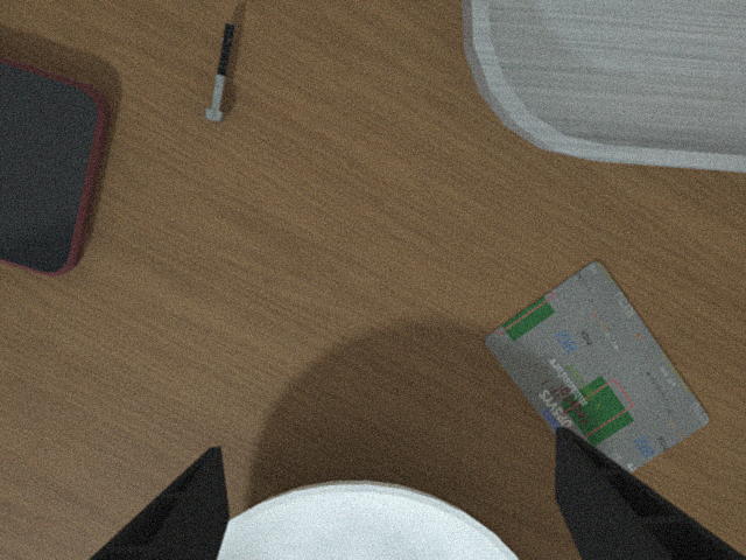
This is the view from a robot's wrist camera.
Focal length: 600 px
**Question:** So if I just push forward from here, do I pass within 1 inch of point x=380, y=512?
**Answer:** No

**Question:** How far is the fingertip position from the bolt (inches)?
**Answer:** ~5.8 inches

**Question:** Tell me the gap between the fingertips and the card. (Unit: inches)
**Answer:** ~5.5 inches

